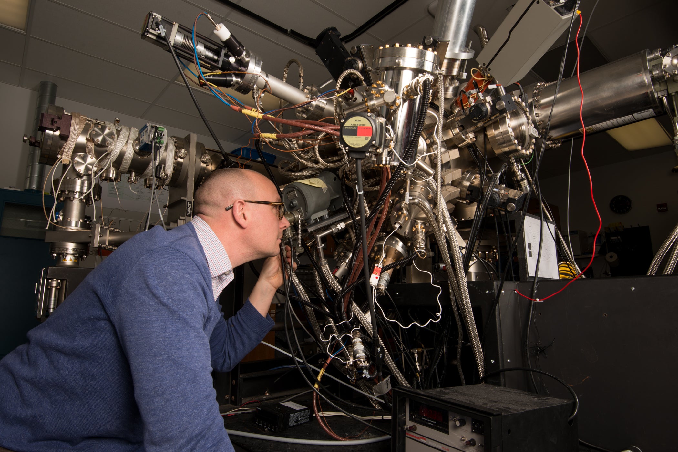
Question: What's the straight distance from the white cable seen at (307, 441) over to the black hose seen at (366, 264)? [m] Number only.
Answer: 0.51

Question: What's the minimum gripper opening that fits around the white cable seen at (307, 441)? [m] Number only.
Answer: 0.01

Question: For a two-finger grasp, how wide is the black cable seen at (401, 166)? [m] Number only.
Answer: 0.02

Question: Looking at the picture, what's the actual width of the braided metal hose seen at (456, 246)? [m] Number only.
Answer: 0.02

